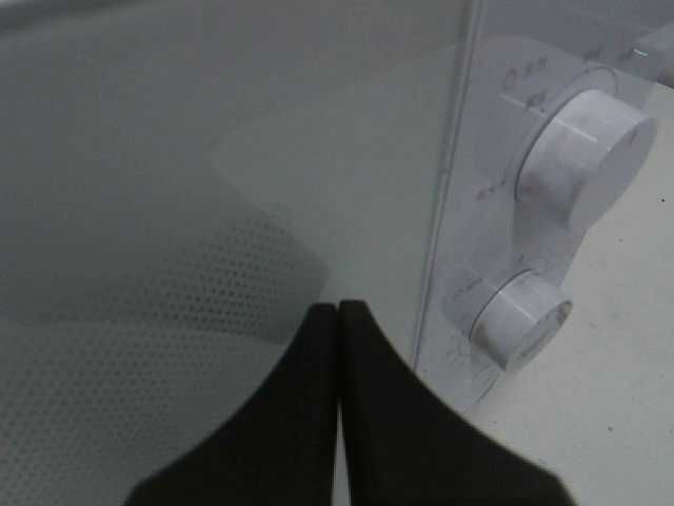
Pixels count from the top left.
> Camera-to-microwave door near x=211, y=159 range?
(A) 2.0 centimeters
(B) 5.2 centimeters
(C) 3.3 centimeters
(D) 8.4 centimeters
(D) 8.4 centimeters
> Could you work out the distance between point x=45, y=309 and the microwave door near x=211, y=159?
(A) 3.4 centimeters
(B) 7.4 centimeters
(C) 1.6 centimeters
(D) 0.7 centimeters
(A) 3.4 centimeters
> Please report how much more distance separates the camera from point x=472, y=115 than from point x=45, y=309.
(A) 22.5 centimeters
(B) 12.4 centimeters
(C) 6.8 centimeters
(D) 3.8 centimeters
(D) 3.8 centimeters
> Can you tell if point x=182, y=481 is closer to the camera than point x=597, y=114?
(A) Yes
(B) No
(A) Yes
